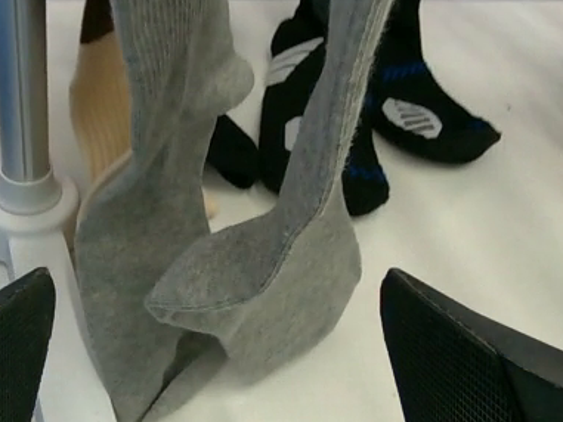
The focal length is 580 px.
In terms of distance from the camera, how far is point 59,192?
0.985ft

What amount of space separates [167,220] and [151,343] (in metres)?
0.06

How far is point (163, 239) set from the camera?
0.27 metres

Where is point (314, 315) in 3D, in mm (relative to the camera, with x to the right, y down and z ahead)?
(15, 48, 272)

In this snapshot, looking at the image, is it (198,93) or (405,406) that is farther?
(198,93)

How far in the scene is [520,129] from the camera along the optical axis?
505mm

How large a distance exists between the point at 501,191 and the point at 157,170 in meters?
0.29

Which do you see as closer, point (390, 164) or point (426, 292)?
point (426, 292)

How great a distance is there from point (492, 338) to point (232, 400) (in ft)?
0.64

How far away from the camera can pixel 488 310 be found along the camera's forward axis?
34.9 cm

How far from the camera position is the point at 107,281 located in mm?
250

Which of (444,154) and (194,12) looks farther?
(444,154)

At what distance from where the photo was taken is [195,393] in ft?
0.89

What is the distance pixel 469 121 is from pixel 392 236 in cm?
14.2

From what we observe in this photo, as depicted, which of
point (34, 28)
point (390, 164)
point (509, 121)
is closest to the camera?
point (34, 28)

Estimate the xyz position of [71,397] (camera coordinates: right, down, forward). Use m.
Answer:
(-0.088, 0.078, 0.235)

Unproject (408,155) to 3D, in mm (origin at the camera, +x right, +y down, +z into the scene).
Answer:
(94, -41, 444)

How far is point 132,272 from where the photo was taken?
0.26 metres

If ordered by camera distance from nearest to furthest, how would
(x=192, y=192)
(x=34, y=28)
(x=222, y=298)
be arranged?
(x=222, y=298) → (x=34, y=28) → (x=192, y=192)

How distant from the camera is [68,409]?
0.23 m

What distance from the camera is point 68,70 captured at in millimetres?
436

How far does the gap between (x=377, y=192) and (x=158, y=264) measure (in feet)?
0.56

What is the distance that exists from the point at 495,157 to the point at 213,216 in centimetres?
24.1
